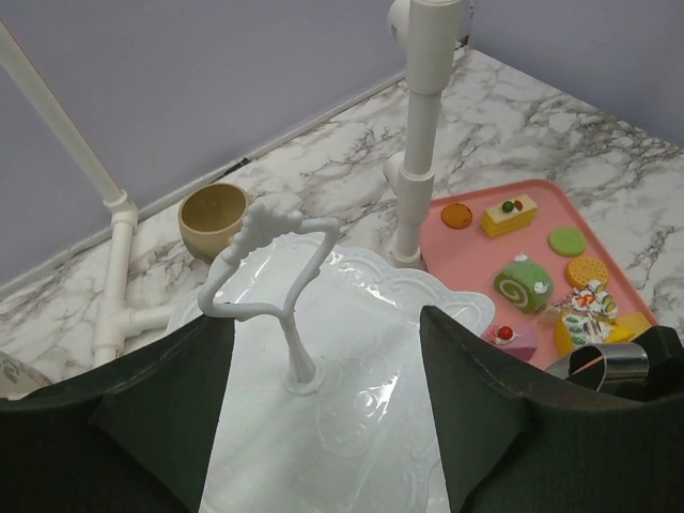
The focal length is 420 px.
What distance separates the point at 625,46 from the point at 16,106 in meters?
0.84

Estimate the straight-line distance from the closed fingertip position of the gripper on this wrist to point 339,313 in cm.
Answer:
6.9

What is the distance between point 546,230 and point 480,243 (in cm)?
9.2

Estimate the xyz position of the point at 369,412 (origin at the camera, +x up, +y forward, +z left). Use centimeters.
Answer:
(-6.7, 18.8, -1.1)

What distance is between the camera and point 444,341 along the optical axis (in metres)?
0.11

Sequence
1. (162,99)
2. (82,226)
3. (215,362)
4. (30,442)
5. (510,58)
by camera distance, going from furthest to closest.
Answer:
1. (510,58)
2. (82,226)
3. (162,99)
4. (215,362)
5. (30,442)

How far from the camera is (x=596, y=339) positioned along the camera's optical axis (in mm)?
423

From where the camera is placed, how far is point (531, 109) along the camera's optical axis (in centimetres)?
70.4

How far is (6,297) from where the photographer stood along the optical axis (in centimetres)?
55.8

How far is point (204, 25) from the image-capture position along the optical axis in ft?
1.76

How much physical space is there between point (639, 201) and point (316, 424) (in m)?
0.59

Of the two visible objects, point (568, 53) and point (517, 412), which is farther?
point (568, 53)

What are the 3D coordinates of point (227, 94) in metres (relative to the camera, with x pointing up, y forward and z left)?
(0.247, 0.615, 0.175)

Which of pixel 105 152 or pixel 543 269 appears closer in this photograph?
pixel 543 269

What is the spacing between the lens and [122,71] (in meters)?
0.51

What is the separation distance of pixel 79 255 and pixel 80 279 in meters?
0.05

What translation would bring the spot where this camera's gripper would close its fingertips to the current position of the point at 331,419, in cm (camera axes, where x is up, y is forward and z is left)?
(-5.2, 3.8, -0.1)

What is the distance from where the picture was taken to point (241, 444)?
18.4cm

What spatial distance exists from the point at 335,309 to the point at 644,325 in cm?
41.2

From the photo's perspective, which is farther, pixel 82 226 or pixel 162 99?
pixel 82 226

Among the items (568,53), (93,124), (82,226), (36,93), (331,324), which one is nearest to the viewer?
(331,324)

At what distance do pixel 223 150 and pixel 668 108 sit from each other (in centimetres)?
70.2

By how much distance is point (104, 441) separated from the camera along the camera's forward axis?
6.9 cm

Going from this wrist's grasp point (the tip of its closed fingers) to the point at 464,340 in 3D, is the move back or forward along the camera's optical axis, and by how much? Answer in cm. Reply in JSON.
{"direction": "back", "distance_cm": 4.2}

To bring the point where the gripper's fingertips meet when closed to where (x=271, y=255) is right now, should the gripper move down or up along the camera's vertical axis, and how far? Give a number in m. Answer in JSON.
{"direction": "up", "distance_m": 0.022}

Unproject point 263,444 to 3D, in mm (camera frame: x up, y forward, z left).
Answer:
(-80, 184, 36)

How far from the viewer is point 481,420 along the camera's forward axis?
0.274ft
